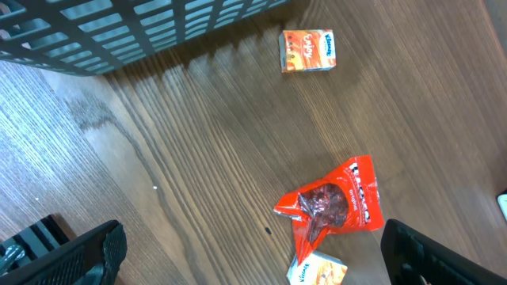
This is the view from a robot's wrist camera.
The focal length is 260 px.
<question>distance from camera to the red crinkly snack bag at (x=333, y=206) in centimeters? Just the number.</question>
<answer>34.2</answer>
<question>On which side, left or right, of the fingers is the small orange carton at (x=306, y=46)?</question>
<answer>right</answer>
<question>In its own camera frame, must the tool tip rise or drop to point straight at the small orange carton at (x=306, y=46)?</question>
<answer>up</answer>
<question>How far does the arm still need to advance before the fingertips are even with the small orange carton at (x=306, y=46) in centimeters? Just the number.</question>
<answer>29.9</answer>
<question>What's the left-right separation from the fingertips to the red crinkly snack bag in centimeters?</question>
<answer>right 10.8</answer>
